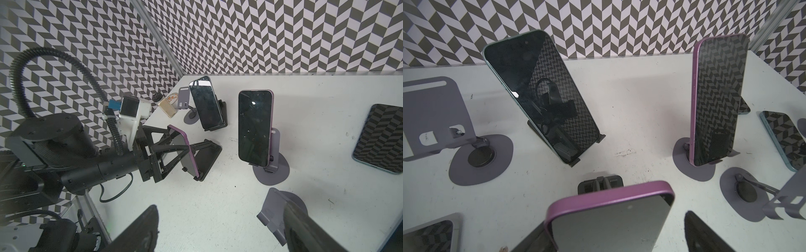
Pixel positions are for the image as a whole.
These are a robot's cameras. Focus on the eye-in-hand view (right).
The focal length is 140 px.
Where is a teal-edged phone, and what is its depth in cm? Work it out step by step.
Location: (538, 94)
Edge pixels: (522, 110), (571, 77)
Size in pixels = sqrt((571 - 522)^2 + (110 - 77)^2) = 59 px
Real size: about 7.2 cm
Distance = focal length * real size / size in pixels = 140 * 7.2 / 59 = 17.1 cm
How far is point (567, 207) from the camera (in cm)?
6.8
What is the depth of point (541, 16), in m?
0.327
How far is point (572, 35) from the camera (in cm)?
37.3
